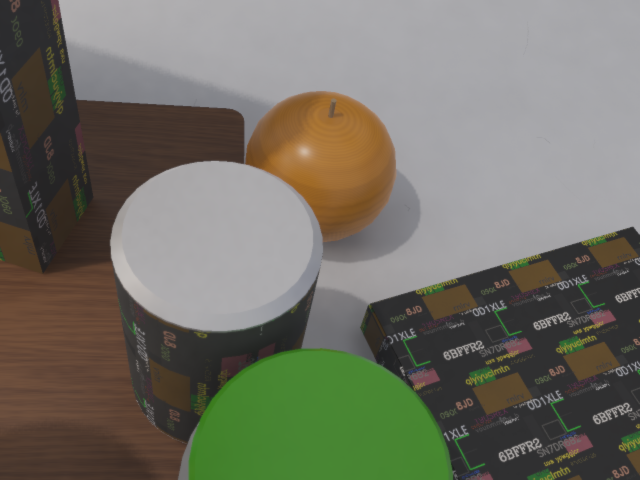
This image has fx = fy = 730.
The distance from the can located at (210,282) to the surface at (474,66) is 12.9 inches.
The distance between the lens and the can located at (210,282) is 9.6 inches.
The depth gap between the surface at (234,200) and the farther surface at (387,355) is 3.1 inches.
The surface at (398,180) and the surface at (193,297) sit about 8.6 inches from each other.
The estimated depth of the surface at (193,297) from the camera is 9.4 inches.
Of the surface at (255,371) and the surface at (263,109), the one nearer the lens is the surface at (255,371).
